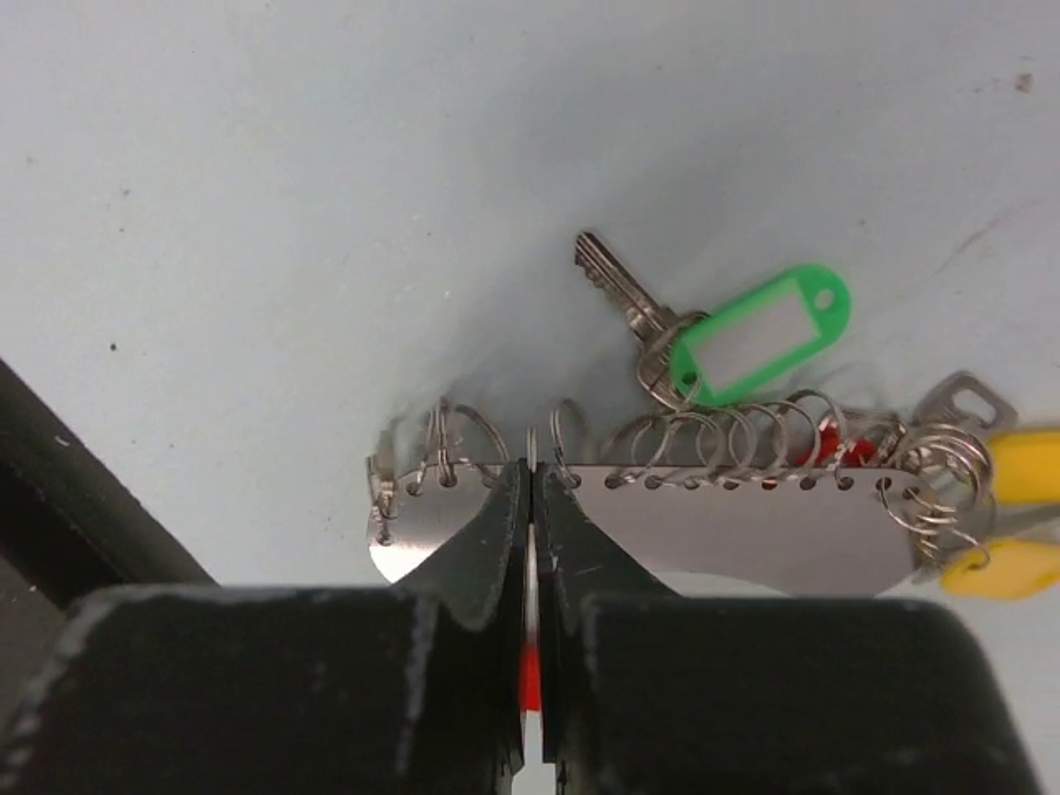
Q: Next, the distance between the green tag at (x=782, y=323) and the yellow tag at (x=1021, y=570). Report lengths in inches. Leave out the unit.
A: 4.0
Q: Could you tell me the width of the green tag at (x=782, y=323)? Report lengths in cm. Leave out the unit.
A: 2.3
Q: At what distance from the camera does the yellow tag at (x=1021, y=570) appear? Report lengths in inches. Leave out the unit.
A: 7.2
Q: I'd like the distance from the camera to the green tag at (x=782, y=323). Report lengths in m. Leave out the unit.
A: 0.167
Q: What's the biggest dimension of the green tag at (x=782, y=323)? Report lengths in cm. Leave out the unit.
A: 4.9
